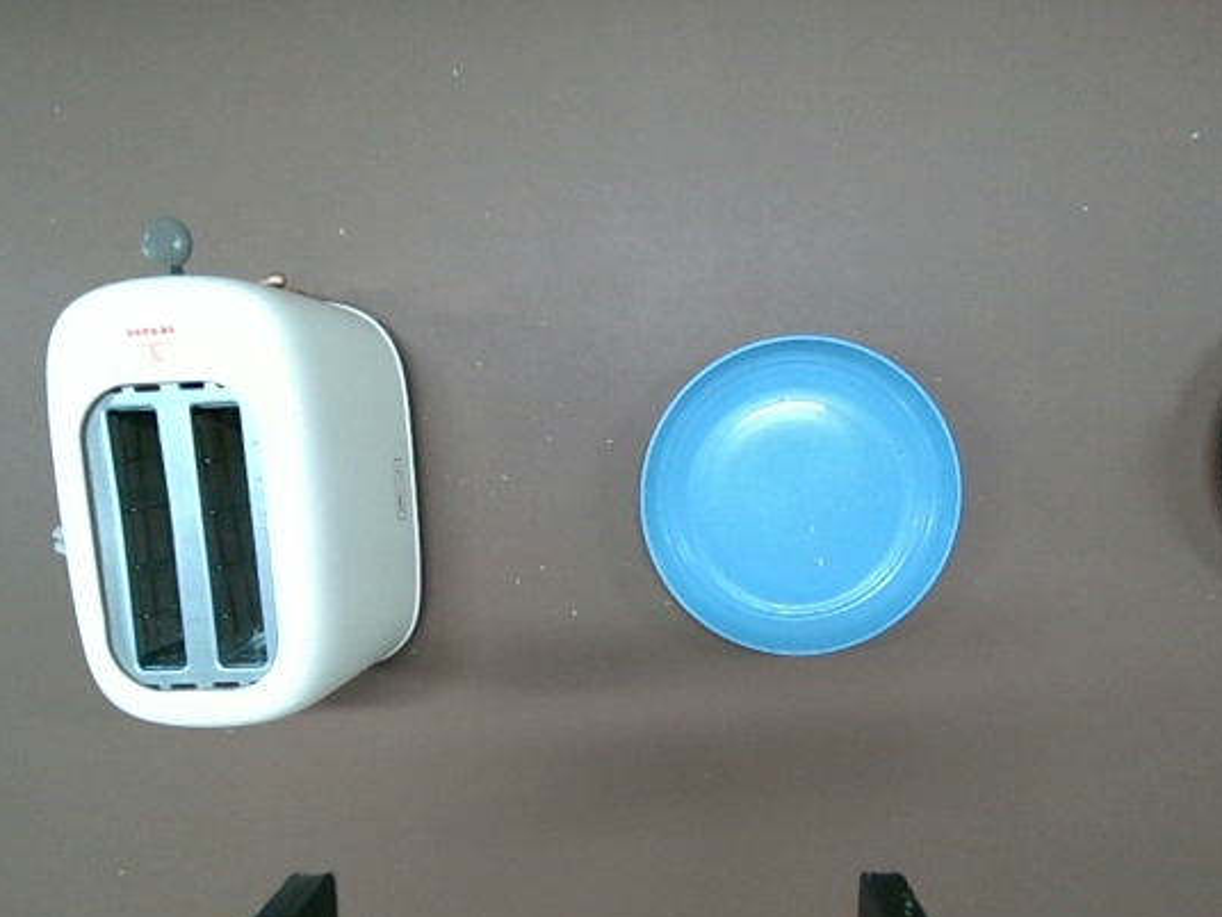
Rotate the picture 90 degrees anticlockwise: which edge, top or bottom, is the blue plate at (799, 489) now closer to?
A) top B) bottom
A
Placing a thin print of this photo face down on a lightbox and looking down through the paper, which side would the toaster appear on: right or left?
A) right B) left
A
